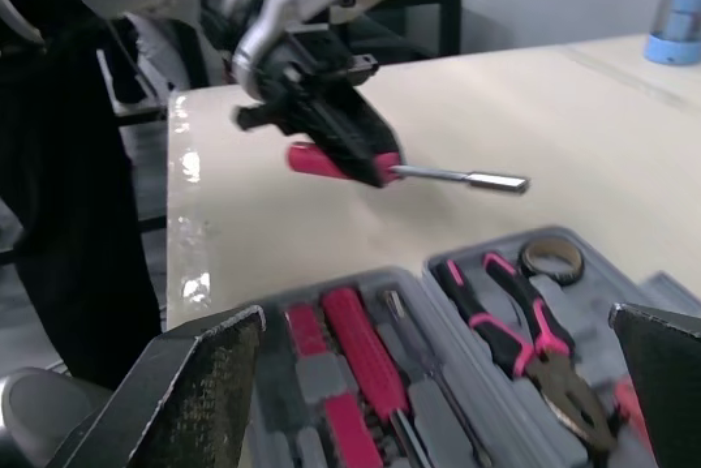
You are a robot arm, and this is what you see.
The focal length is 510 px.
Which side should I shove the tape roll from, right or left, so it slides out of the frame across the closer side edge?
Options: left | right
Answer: left
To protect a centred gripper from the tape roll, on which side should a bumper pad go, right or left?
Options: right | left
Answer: right
